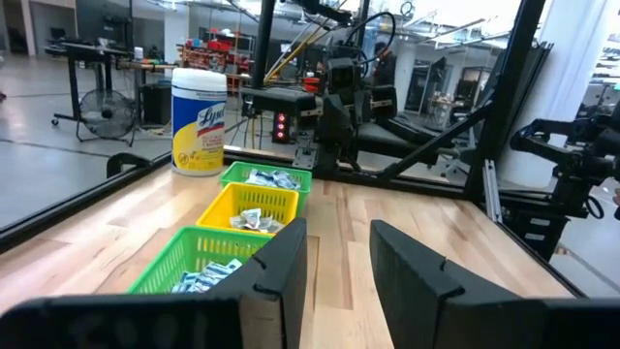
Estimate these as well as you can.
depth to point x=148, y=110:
3.352 m
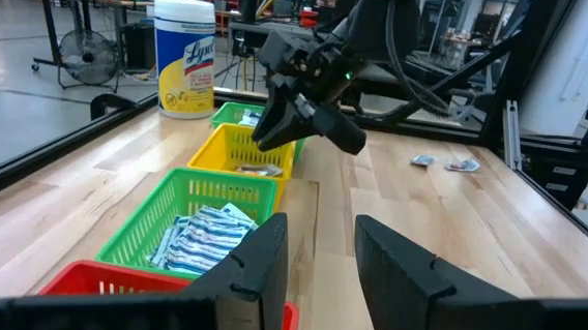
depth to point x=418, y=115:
0.811 m
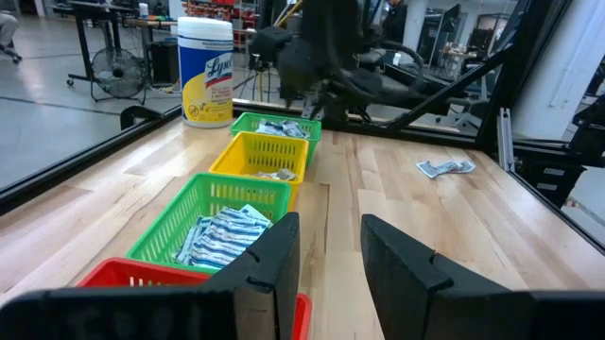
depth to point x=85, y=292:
0.035 m
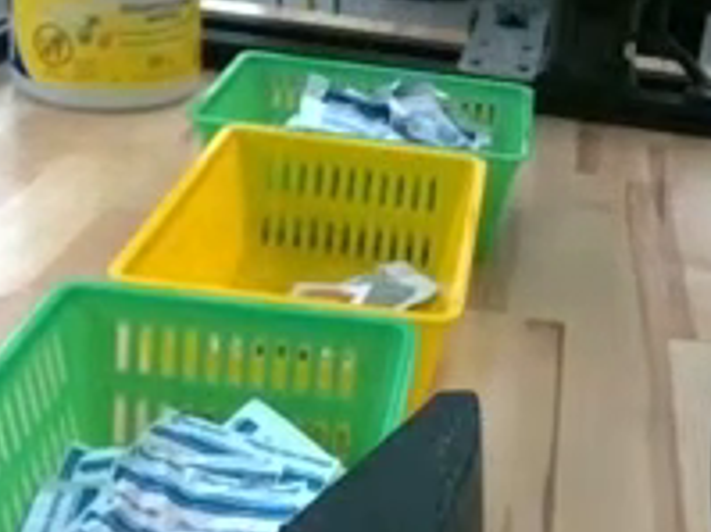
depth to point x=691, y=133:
0.726 m
